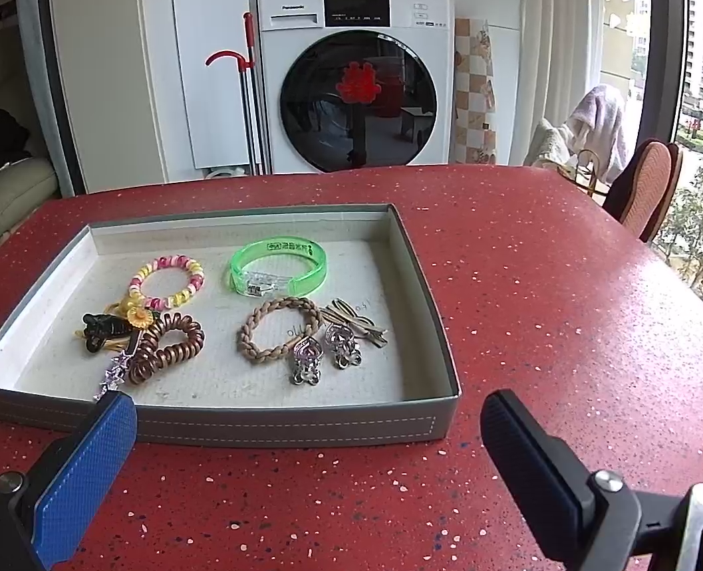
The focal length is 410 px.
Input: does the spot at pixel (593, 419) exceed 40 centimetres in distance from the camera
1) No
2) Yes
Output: 1) No
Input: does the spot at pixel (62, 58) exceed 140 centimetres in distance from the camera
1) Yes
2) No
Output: 2) No
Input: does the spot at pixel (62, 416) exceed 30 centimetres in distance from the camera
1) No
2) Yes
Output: 1) No
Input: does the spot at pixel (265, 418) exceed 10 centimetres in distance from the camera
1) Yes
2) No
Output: 1) Yes
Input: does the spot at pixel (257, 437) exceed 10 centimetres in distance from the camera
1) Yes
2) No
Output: 1) Yes
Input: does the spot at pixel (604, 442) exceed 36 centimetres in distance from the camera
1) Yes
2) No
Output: 2) No
